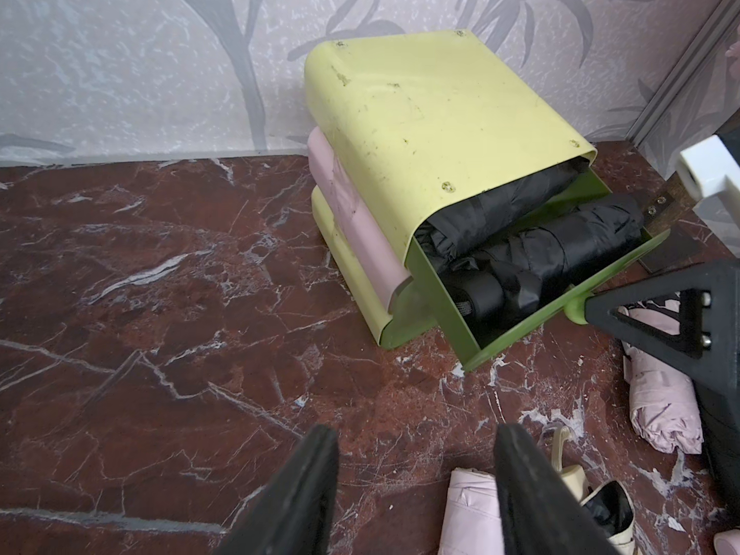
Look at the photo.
### Do I correct left or right to get aligned with the pink strip at 346,206? Format: JSON
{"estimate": "left"}

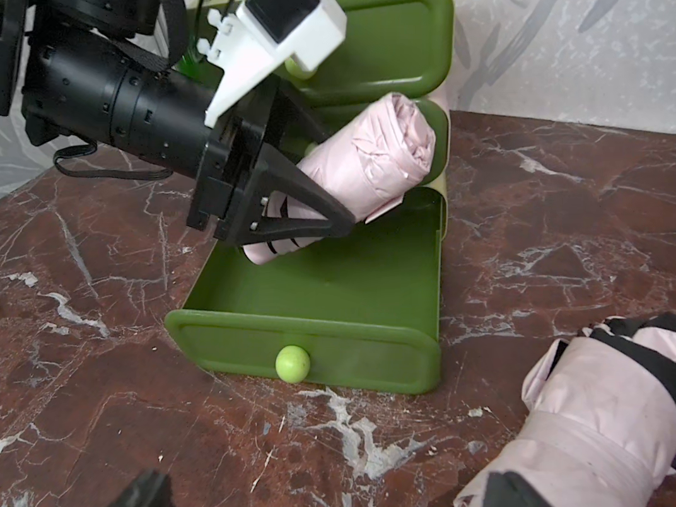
### Do I correct left or right to get aligned with the folded pink umbrella at 379,146? Format: JSON
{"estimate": "right"}

